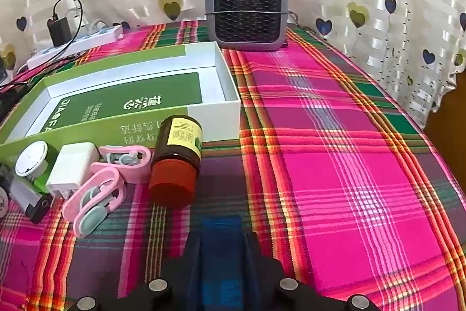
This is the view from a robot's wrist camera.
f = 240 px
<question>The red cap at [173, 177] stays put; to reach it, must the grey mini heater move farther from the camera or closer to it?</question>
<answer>closer</answer>
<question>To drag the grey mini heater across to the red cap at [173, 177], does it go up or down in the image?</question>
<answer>down</answer>
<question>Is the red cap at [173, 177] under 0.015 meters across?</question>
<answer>nope</answer>
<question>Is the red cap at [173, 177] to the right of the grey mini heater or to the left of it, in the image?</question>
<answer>left</answer>
